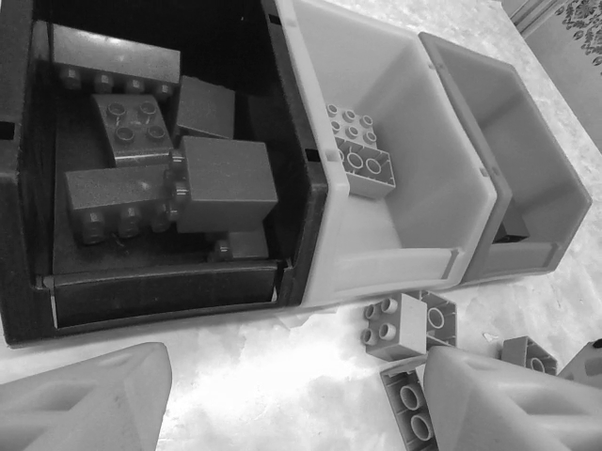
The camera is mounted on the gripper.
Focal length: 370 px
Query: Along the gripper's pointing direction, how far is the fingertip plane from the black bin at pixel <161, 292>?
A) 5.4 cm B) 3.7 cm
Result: A) 5.4 cm
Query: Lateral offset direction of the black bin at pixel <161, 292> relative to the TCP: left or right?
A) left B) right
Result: A) left
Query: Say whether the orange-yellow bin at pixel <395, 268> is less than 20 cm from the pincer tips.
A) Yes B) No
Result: A) Yes
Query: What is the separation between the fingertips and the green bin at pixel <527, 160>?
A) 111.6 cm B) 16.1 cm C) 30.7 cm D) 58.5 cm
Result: C) 30.7 cm
